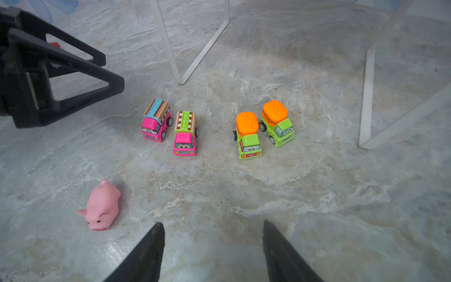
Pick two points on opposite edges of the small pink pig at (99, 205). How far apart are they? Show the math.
Real span: about 3.5 cm
Edges: (89, 197), (115, 217)
Span in pixels = sqrt((115 - 89)^2 + (217 - 197)^2) = 33 px
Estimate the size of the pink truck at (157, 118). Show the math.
Real span: about 5.6 cm
Edges: (147, 139), (166, 102)
Span in pixels = sqrt((166 - 147)^2 + (139 - 102)^2) = 42 px
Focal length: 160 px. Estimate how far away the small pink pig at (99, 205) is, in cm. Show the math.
Distance from the camera = focal length * real span / span in pixels = 160 * 3.5 / 33 = 17.0 cm
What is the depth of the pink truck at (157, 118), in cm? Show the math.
Distance from the camera = focal length * real span / span in pixels = 160 * 5.6 / 42 = 21.3 cm
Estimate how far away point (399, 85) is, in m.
0.25
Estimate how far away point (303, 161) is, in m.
0.20
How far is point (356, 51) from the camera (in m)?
0.29
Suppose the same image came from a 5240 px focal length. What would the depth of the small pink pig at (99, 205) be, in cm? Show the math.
Distance from the camera = focal length * real span / span in pixels = 5240 * 3.5 / 33 = 555.8 cm
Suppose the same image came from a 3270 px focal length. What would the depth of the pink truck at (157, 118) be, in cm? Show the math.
Distance from the camera = focal length * real span / span in pixels = 3270 * 5.6 / 42 = 436.0 cm
